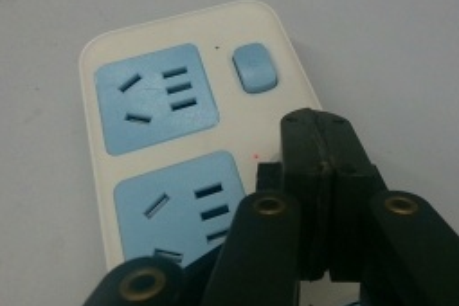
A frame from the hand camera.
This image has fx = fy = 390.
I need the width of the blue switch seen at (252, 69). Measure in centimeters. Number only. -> 1.2
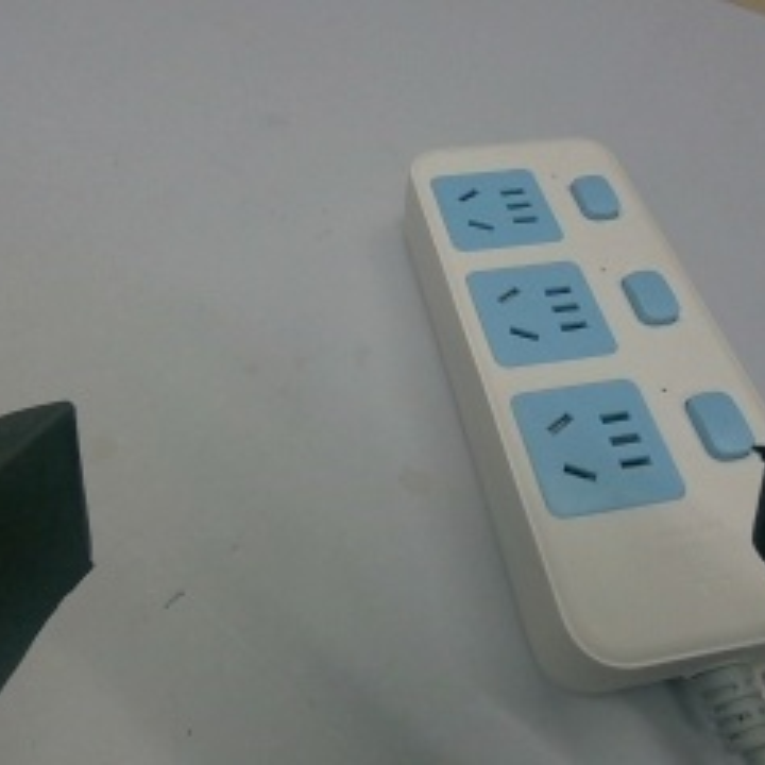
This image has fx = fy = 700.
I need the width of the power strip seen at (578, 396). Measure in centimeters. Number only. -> 7.3
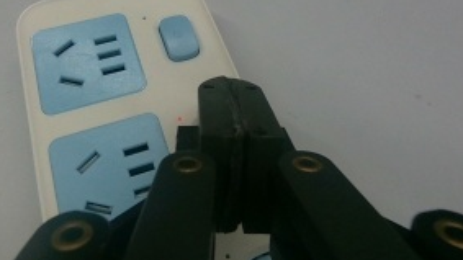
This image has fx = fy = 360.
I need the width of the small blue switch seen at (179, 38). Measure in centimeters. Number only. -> 1.2
